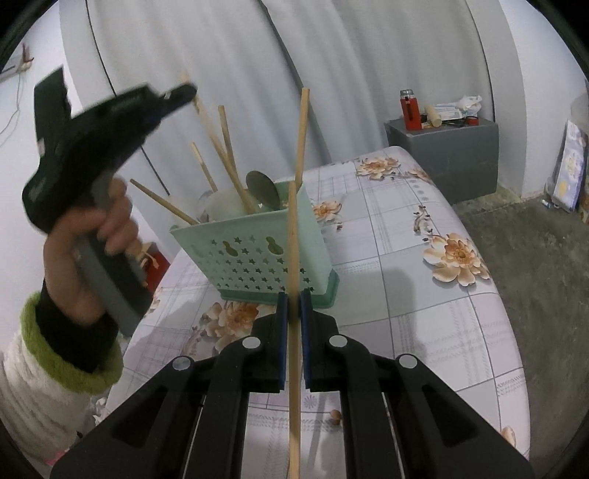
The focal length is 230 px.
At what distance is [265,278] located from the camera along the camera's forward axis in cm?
27.4

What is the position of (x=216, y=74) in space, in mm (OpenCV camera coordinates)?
(-396, -876, 898)

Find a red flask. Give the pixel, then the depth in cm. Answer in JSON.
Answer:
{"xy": [410, 109], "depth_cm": 79.0}

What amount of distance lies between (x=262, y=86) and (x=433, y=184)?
3.223ft

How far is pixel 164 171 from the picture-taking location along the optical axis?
1.22 metres

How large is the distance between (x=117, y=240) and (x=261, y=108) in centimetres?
112.1

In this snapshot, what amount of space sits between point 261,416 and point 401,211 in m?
0.37

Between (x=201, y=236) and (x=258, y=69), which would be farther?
(x=258, y=69)

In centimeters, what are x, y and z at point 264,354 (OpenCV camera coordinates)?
(-1.0, 4.1, 7.4)

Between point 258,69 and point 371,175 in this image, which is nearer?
point 371,175

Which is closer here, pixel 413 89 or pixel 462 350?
pixel 462 350

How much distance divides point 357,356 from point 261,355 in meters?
0.03

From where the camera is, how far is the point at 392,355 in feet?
0.63

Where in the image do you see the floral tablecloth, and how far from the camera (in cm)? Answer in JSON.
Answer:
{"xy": [423, 276], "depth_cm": 24.5}

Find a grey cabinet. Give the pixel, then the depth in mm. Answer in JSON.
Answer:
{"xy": [445, 147], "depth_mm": 784}

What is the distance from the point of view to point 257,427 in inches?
6.96

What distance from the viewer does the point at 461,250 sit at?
0.24 m

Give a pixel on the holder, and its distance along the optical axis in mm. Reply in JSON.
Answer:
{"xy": [258, 254], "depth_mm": 244}

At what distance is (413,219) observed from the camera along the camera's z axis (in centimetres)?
32.9

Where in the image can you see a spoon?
[261, 192]

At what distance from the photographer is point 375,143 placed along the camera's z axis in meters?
1.11

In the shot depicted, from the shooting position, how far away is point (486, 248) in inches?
27.47
